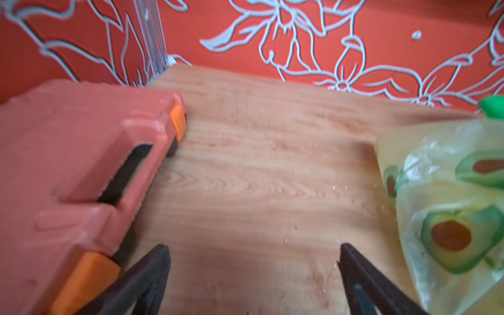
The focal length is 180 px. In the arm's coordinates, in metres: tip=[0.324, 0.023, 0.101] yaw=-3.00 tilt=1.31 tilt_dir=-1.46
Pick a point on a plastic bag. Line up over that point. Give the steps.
Plastic bag: pixel (441, 161)
Where the gripper would land: (245, 293)
Error right in the picture ~ 0.190 m
Error up in the picture ~ 0.088 m
Picture right, in the arm's axes = (cos(yaw), sin(yaw)) = (cos(-3.00), sin(-3.00)) = (-0.990, -0.141)
Picture up, in the arm's axes = (-sin(yaw), cos(yaw)) = (0.141, -0.990)
Move = error right * picture right + error up * picture up = 0.190 * (-0.990, -0.141) + 0.088 * (0.141, -0.990) = (-0.176, -0.114) m
New position = tip + move = (0.324, 0.023) + (-0.176, -0.114) = (0.148, -0.091) m
Length of the move = sqrt((-0.176)**2 + (-0.114)**2) = 0.210 m
Lined up before the move (within 0.02 m)? 0.210 >= 0.02, so no
